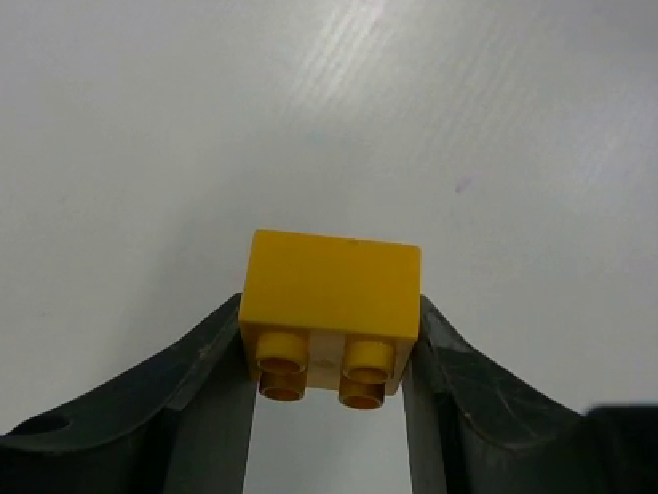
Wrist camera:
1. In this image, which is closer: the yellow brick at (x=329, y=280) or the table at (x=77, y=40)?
The yellow brick
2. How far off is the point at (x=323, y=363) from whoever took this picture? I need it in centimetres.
Around 12.2 centimetres
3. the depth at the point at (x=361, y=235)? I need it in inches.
Around 11.0 inches
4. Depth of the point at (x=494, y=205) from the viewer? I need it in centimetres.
Around 28.0 centimetres
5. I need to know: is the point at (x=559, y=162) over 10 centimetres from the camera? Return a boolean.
True
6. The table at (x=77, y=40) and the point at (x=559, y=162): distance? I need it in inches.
Around 8.5 inches
